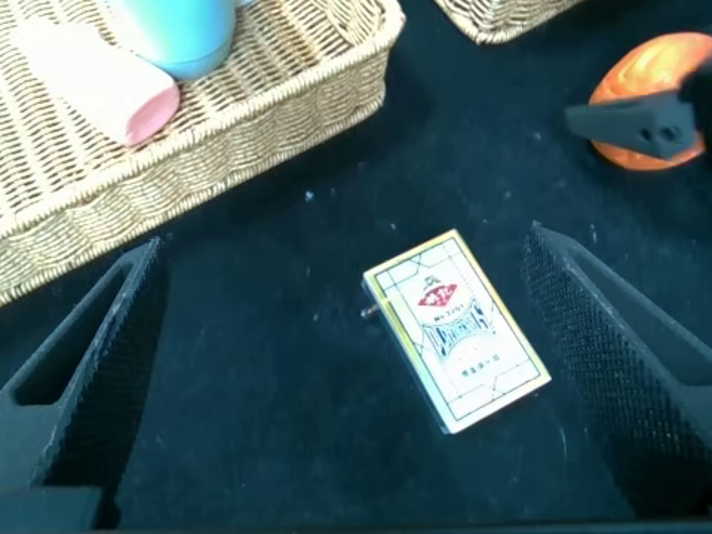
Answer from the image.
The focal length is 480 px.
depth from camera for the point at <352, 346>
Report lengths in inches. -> 11 inches
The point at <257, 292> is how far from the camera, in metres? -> 0.28 metres
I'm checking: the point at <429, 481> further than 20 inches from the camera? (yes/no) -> no
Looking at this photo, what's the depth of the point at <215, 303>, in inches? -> 11 inches
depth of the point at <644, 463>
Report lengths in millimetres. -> 89 millimetres
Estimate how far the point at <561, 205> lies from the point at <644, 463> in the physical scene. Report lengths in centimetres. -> 25 centimetres
